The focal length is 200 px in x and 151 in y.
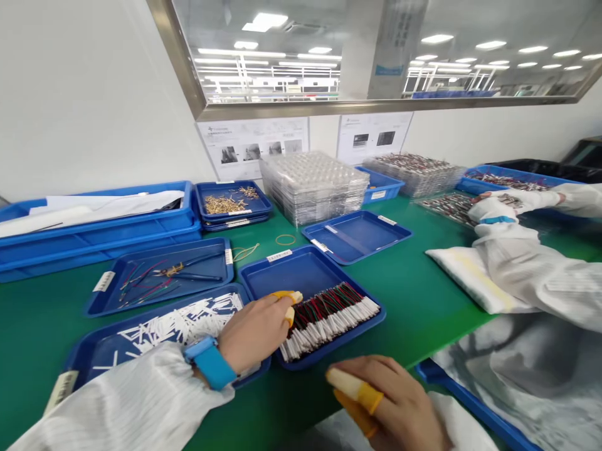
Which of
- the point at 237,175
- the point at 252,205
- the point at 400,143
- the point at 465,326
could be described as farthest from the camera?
the point at 400,143

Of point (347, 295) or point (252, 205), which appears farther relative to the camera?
point (252, 205)

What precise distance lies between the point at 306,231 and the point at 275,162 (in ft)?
0.936

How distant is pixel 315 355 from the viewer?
24.0 centimetres

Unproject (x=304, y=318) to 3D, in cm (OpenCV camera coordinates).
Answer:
(0.4, 17.2, 28.1)

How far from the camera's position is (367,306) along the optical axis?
0.290m

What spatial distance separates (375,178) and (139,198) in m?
0.731

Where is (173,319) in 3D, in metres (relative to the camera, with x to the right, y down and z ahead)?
(-0.191, 0.187, 0.306)

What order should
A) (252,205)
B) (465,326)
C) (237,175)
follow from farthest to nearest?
(237,175) → (252,205) → (465,326)

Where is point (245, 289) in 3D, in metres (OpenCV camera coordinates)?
(-0.089, 0.138, 0.327)

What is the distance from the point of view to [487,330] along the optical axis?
0.465 metres

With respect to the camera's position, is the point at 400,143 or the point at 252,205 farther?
the point at 400,143

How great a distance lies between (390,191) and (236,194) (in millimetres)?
469

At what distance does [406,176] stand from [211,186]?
1.997 feet

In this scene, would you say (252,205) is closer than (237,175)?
Yes

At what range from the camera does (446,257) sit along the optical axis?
14.45 inches

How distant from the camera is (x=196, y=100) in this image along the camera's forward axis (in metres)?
0.454

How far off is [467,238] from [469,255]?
0.129 meters

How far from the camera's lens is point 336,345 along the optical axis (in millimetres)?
249

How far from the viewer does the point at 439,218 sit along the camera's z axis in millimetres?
527

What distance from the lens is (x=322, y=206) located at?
48.8 cm

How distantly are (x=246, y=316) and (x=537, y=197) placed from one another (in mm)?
684

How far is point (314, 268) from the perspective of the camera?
0.388 m
